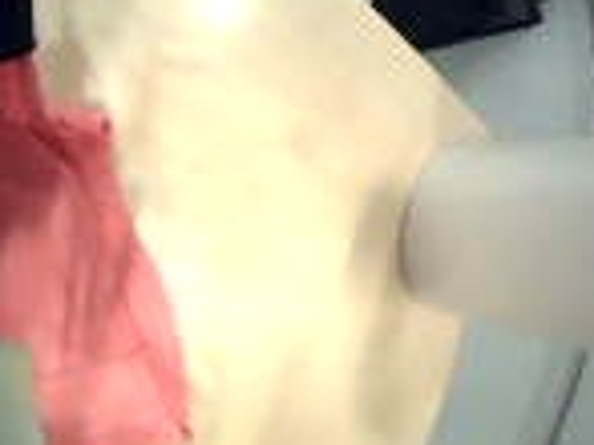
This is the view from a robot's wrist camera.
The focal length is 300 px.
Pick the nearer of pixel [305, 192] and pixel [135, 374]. The closer one is pixel [135, 374].
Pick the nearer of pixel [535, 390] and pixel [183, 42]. The closer one is pixel [183, 42].
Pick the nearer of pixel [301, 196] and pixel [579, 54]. The closer one is pixel [301, 196].
